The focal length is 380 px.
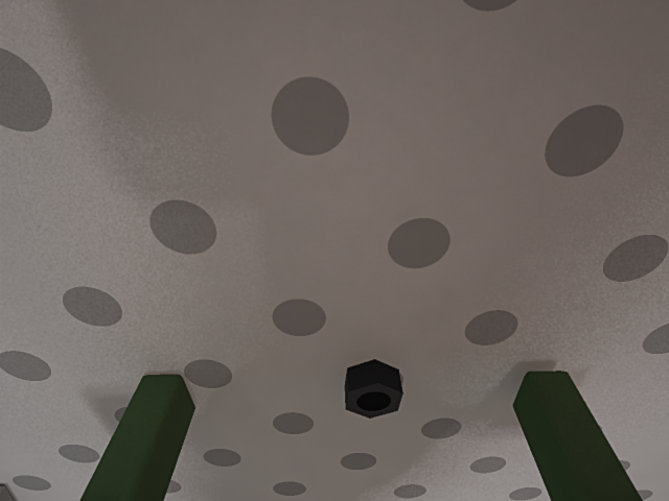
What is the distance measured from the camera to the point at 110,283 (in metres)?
0.094

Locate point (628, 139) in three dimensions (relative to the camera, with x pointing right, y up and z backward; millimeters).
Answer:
(58, 22, -74)

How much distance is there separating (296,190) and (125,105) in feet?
0.114

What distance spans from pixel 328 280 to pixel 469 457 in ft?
0.361

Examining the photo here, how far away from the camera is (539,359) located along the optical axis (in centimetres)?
11.5

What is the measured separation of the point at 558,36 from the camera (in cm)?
6.3

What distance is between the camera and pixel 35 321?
102 millimetres

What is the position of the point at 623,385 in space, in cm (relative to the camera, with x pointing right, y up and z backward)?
(9.5, -4.4, -12.4)

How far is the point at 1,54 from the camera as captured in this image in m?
0.064

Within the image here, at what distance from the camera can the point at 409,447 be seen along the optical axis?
0.478 feet

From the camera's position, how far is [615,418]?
0.136 meters

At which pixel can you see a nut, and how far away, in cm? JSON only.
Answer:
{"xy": [369, 381], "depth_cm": 10.8}

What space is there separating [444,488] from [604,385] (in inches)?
3.40

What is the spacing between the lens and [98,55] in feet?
0.210
